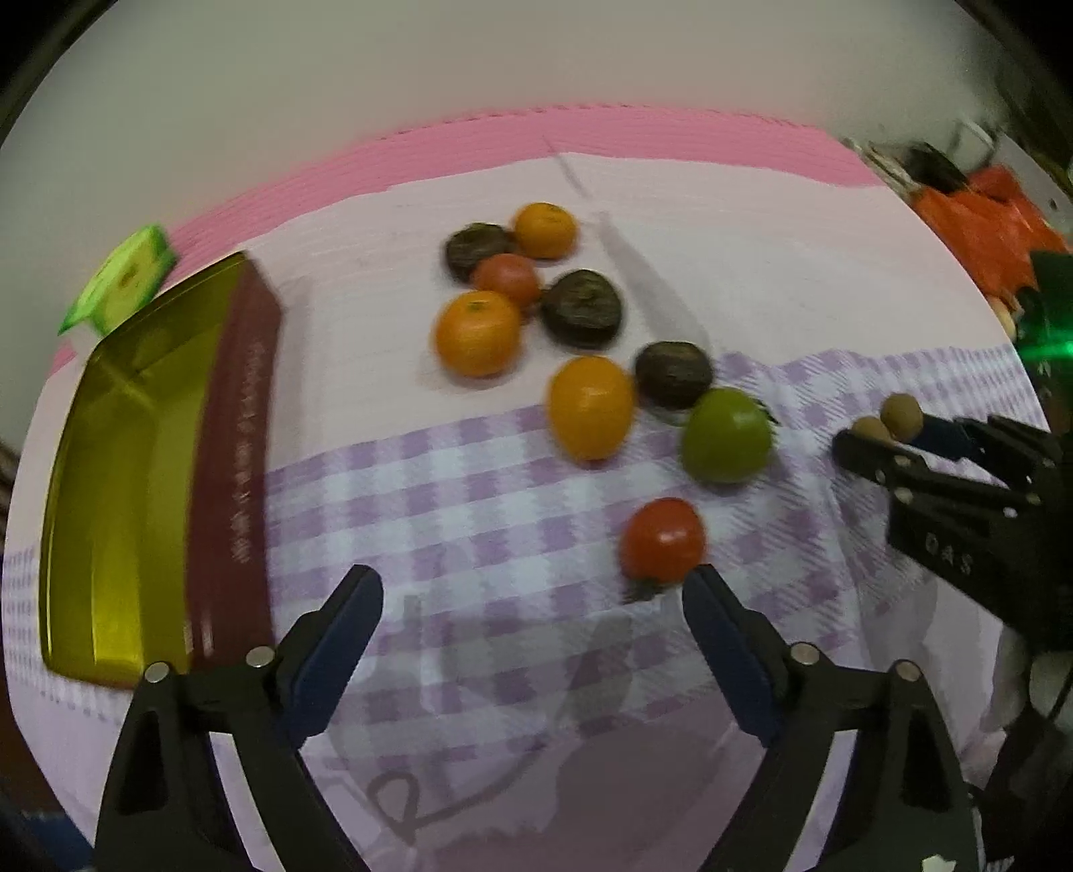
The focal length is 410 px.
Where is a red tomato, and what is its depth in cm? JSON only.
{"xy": [661, 546], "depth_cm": 12.8}
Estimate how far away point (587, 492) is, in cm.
16.1
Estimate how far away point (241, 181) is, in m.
0.310
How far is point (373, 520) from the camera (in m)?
0.158
